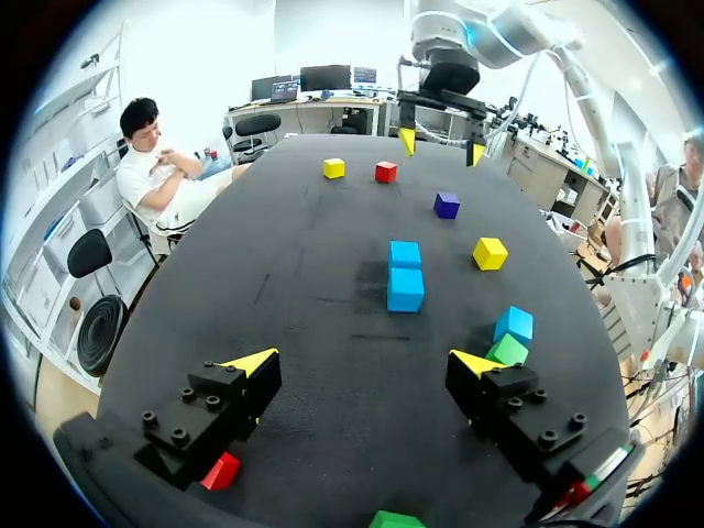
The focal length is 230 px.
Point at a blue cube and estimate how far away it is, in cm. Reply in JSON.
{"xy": [404, 294], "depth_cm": 20.3}
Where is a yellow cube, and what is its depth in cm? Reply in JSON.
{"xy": [490, 253], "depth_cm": 24.7}
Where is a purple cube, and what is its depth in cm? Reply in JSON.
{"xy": [446, 200], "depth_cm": 32.0}
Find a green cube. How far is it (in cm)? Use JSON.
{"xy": [507, 351], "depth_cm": 16.1}
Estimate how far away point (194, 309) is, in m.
0.203
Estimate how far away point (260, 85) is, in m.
2.079
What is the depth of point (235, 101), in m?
1.974
